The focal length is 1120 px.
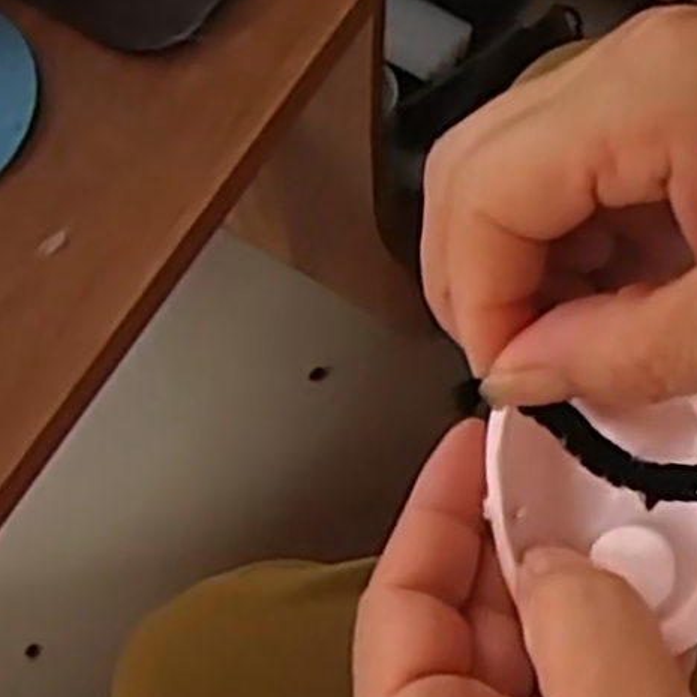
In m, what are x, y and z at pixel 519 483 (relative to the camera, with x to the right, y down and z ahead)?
(0.035, 0.028, 0.232)

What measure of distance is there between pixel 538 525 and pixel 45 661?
2.484ft

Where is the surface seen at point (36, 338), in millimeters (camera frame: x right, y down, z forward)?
(-67, -2, 240)

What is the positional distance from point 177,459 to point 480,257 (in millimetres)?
783

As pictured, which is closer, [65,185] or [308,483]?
[65,185]

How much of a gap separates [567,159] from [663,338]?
0.114ft

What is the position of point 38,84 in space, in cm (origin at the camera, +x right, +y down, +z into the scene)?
(-7.2, -6.1, 25.8)

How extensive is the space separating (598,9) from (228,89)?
893 mm

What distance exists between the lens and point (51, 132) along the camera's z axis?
25.5 centimetres

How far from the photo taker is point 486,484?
231mm

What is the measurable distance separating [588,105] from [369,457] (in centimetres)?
82.6

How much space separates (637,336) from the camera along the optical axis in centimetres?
19.5

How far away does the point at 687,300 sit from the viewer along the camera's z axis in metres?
0.19

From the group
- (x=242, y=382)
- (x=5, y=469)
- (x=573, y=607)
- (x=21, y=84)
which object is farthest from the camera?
(x=242, y=382)

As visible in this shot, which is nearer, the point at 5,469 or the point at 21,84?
the point at 5,469

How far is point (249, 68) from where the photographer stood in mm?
261

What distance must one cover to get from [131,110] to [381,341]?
0.73m

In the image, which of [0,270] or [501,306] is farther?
[0,270]

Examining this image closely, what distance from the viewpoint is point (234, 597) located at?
1.550 feet

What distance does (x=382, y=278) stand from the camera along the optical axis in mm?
855

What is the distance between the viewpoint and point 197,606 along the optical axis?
0.47 meters

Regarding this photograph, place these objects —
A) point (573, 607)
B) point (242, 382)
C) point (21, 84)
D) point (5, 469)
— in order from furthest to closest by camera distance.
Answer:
point (242, 382) > point (21, 84) > point (5, 469) > point (573, 607)

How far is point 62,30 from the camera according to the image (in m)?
0.26
